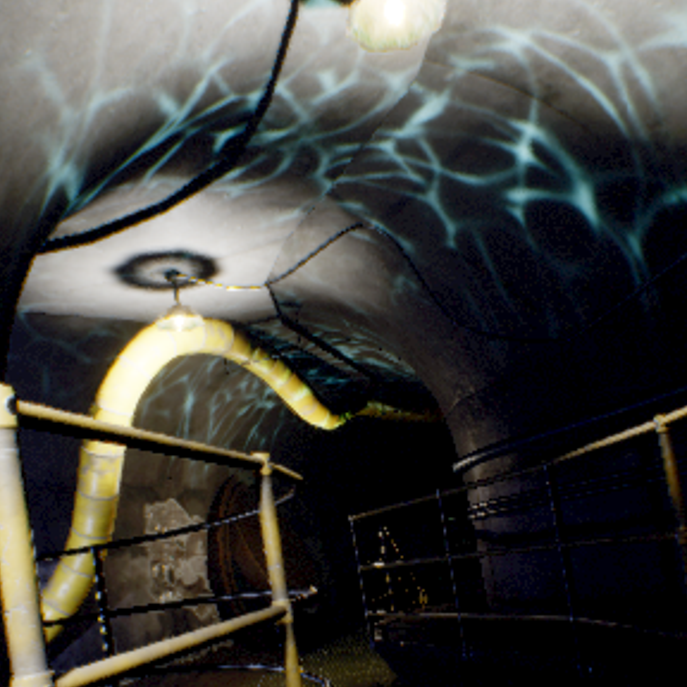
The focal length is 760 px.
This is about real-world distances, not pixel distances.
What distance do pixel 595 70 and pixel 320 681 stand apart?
3815 millimetres

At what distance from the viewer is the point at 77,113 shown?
404cm

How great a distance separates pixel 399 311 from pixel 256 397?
498cm

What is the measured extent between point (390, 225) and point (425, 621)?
416 centimetres

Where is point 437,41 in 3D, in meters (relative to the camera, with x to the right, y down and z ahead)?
(0.58, -1.75, 5.08)

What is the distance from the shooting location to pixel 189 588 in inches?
431

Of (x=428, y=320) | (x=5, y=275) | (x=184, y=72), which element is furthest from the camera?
(x=428, y=320)

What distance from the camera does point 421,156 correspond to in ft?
20.0

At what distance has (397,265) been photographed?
7327 mm

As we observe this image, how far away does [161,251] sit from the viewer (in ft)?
23.3

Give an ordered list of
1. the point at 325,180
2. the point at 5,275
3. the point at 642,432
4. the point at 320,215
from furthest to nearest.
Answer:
the point at 320,215 > the point at 325,180 > the point at 5,275 > the point at 642,432

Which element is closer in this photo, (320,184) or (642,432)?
(642,432)

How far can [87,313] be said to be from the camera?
8252 millimetres

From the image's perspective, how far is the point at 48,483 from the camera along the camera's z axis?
29.9 feet

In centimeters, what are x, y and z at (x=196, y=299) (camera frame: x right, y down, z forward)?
(-152, -38, 834)

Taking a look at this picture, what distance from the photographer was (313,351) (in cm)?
1097

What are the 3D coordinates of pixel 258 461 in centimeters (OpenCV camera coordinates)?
(-28, 40, 251)

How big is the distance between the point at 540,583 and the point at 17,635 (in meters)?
6.20

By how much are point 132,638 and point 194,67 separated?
729 centimetres

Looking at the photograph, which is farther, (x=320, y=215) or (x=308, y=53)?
(x=320, y=215)

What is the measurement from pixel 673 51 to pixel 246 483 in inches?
398

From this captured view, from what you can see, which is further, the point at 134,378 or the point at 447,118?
the point at 134,378

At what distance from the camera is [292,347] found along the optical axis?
416 inches
